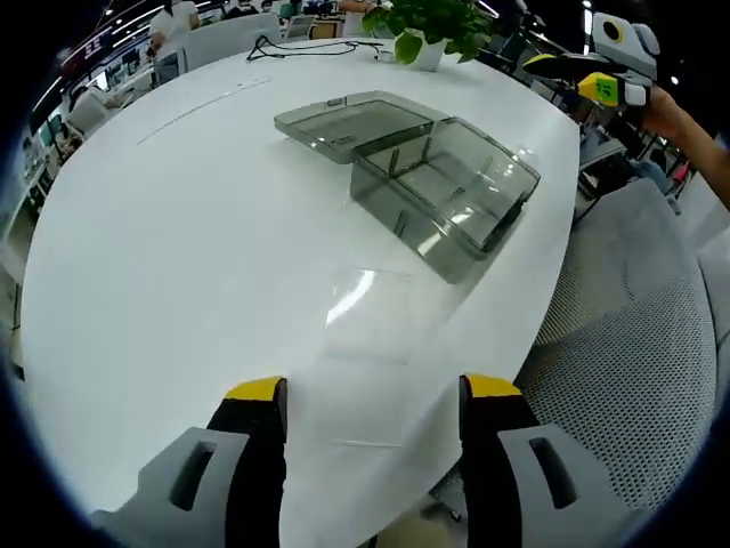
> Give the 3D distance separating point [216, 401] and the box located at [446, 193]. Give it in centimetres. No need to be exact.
Roughly 25 centimetres.
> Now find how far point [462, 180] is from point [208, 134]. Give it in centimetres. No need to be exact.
Roughly 32 centimetres.
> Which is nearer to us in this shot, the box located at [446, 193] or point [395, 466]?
Point [395, 466].
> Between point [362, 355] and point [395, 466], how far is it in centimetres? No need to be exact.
Roughly 7 centimetres.
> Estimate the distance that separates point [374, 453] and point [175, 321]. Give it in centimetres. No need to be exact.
Roughly 15 centimetres.
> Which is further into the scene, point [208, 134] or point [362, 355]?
Point [208, 134].
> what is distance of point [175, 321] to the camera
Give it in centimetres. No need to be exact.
Roughly 12 centimetres.
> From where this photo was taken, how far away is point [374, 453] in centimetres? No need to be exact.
Roughly 11 centimetres.
